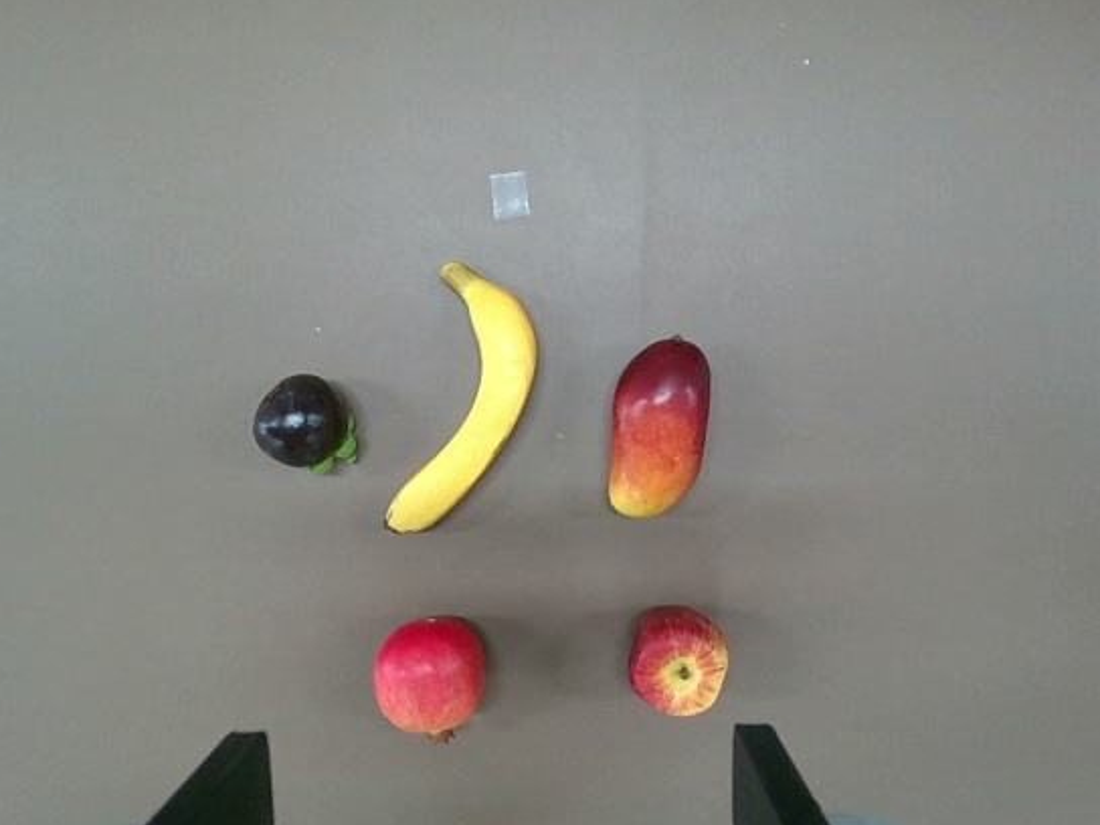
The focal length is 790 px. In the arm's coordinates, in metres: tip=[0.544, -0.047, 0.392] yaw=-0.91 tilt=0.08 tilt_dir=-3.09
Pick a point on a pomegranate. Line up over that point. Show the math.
Pomegranate: pixel (431, 664)
Spot straight below the gripper: (567, 451)
Offset right in the image ≈ -0.091 m
Offset up in the image ≈ -0.133 m
Image right, in the arm's axes = (cos(yaw), sin(yaw)) = (cos(-0.91), sin(-0.91)) = (0.614, -0.790)
Image up, in the arm's axes = (-sin(yaw), cos(yaw)) = (0.790, 0.614)
Move = offset right × image right + offset up × image up = -0.091 × (0.614, -0.790) + (-0.133) × (0.790, 0.614) = (-0.161, -0.010) m
Goal = tip + move = (0.544, -0.047) + (-0.161, -0.010) = (0.383, -0.057) m
Length of the move = √((-0.161)² + (-0.010)²) = 0.161 m
Lined up already (within 0.02 m)? 0.161 ≥ 0.02, so no
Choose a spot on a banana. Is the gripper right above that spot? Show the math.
Banana: pixel (502, 328)
Spot straight below the gripper: (567, 451)
Offset right in the image ≈ -0.042 m
Offset up in the image ≈ 0.087 m
Image right, in the arm's axes = (cos(yaw), sin(yaw)) = (cos(-0.91), sin(-0.91)) = (0.614, -0.790)
Image up, in the arm's axes = (-sin(yaw), cos(yaw)) = (0.790, 0.614)
Move = offset right × image right + offset up × image up = -0.042 × (0.614, -0.790) + 0.087 × (0.790, 0.614) = (0.043, 0.087) m
Goal = tip + move = (0.544, -0.047) + (0.043, 0.087) = (0.587, 0.040) m
Length of the move = √(0.043² + 0.087²) = 0.097 m
Lined up (within 0.02 m)? 0.097 ≥ 0.02, so no
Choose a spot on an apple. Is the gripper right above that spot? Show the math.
Apple: pixel (678, 664)
Spot straight below the gripper: (567, 451)
Offset right in the image ≈ 0.073 m
Offset up in the image ≈ -0.134 m
Image right, in the arm's axes = (cos(yaw), sin(yaw)) = (cos(-0.91), sin(-0.91)) = (0.614, -0.790)
Image up, in the arm's axes = (-sin(yaw), cos(yaw)) = (0.790, 0.614)
Move = offset right × image right + offset up × image up = 0.073 × (0.614, -0.790) + (-0.134) × (0.790, 0.614) = (-0.061, -0.140) m
Goal = tip + move = (0.544, -0.047) + (-0.061, -0.140) = (0.483, -0.187) m
Length of the move = √((-0.061)² + (-0.140)²) = 0.153 m
Lined up (within 0.02 m)? 0.153 ≥ 0.02, so no
